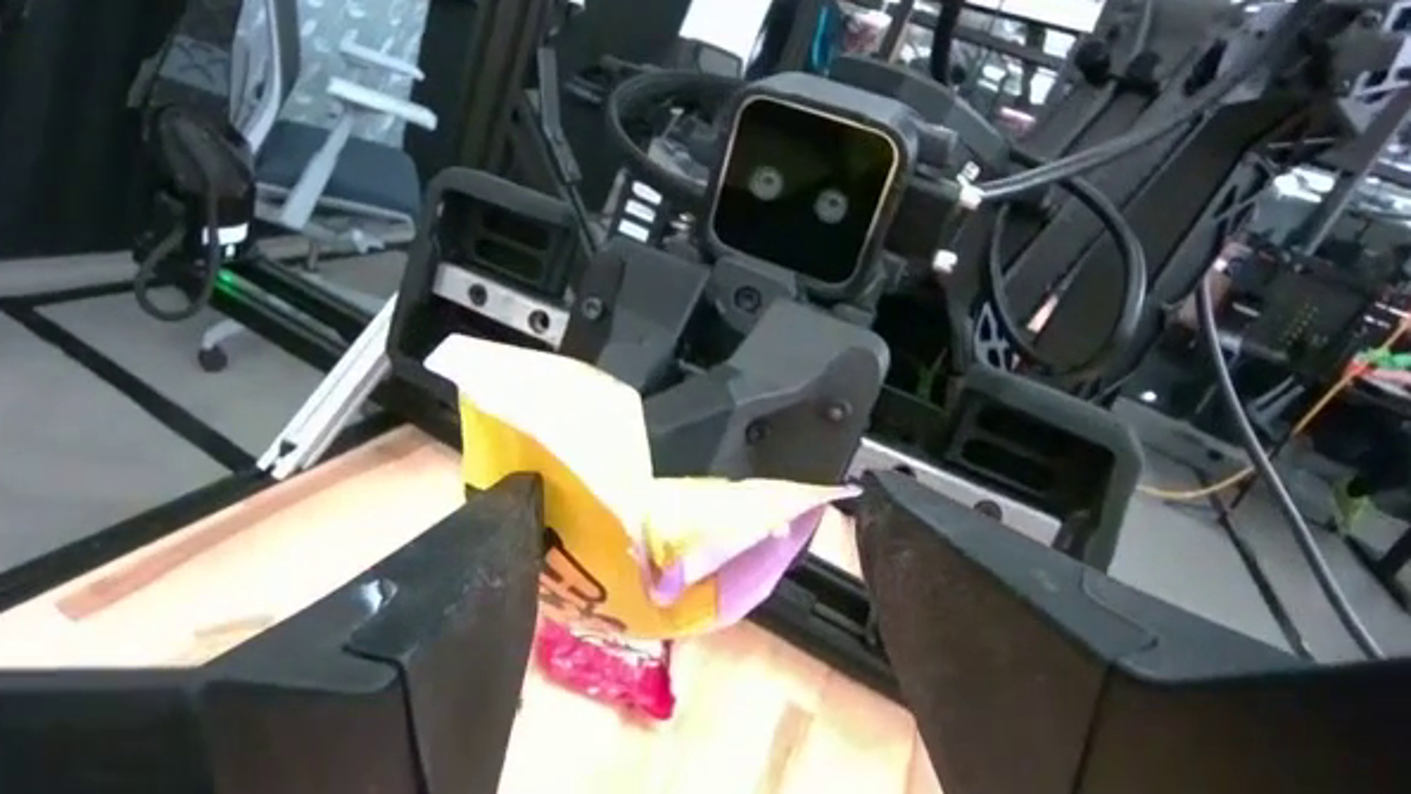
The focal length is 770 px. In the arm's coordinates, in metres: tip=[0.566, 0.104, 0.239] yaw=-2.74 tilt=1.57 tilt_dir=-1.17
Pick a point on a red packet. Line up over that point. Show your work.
Red packet: pixel (611, 669)
Where the gripper would land: (720, 516)
Gap right in the picture ≈ 0.047 m (as if seen from straight overhead; perspective puts the point's pixel left of the landing spot)
Gap up in the picture ≈ 0.214 m (as if seen from straight overhead; perspective puts the point's pixel below the landing spot)
Picture right, in the arm's axes = (cos(yaw), sin(yaw)) = (cos(-2.74), sin(-2.74)) = (-0.920, -0.391)
Picture up, in the arm's axes = (-sin(yaw), cos(yaw)) = (0.391, -0.920)
Move = gap right · picture right + gap up · picture up = 0.047 · (-0.920, -0.391) + 0.214 · (0.391, -0.920) = (0.040, -0.215) m
Target = tip + move = (0.566, 0.104) + (0.040, -0.215) = (0.606, -0.111) m
Distance to move = √(0.040² + (-0.215)²) = 0.219 m
Lined up to begin with (within 0.02 m)? 0.219 ≥ 0.02, so no
